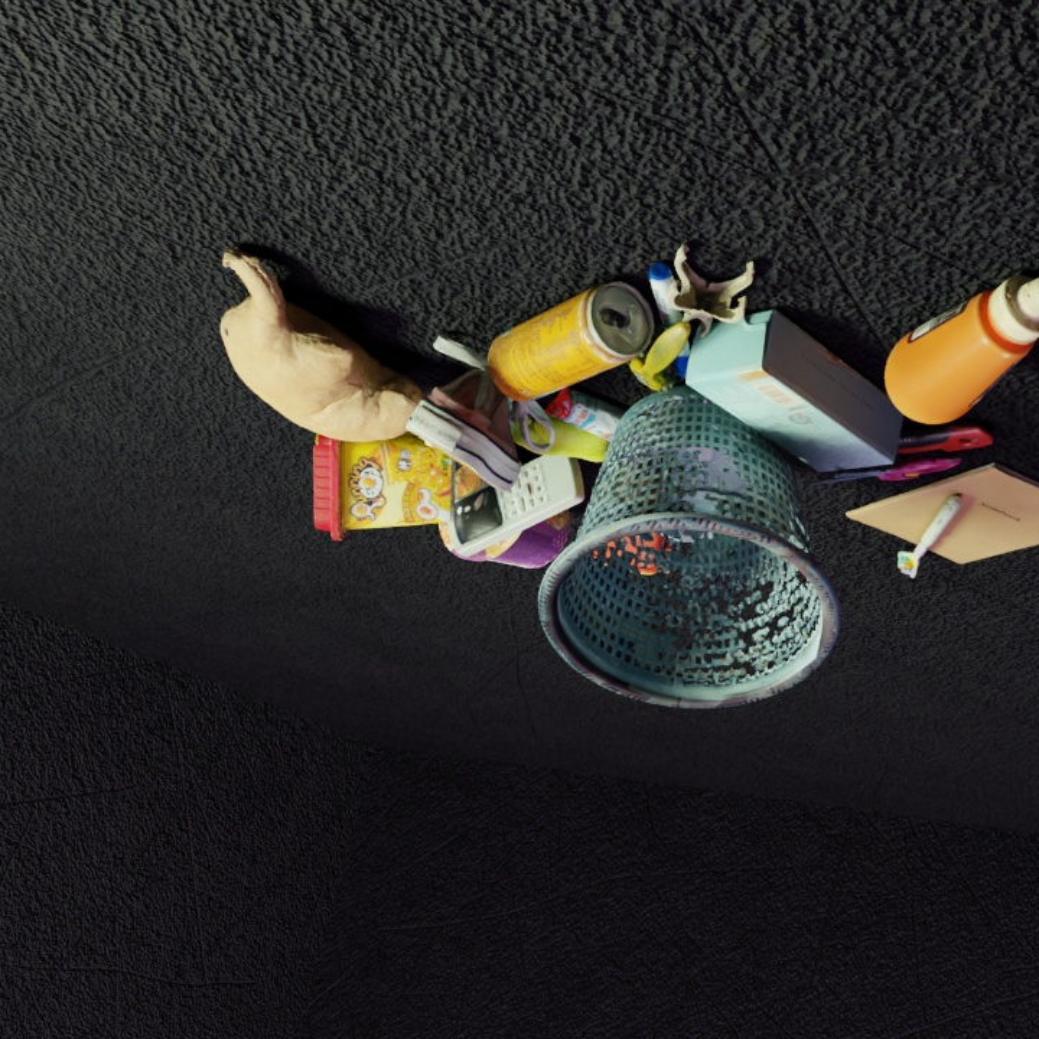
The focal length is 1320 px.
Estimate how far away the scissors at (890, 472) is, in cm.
109.9
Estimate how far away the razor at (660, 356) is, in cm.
96.7
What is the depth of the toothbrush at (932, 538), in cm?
124.2
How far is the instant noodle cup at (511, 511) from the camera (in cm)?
134.6
